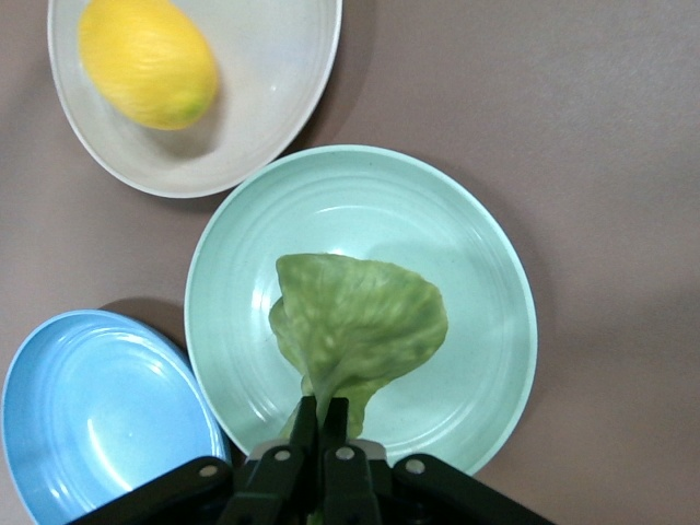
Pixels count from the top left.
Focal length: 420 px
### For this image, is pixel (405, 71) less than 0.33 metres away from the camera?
yep

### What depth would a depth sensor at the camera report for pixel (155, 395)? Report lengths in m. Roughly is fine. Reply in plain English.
0.30 metres, roughly.

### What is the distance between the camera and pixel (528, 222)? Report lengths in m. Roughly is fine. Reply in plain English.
Roughly 0.22 metres.

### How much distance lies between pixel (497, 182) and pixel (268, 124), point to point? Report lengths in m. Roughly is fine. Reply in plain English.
I'd say 0.13 metres.

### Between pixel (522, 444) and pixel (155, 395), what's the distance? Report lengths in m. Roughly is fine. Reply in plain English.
roughly 0.24 metres

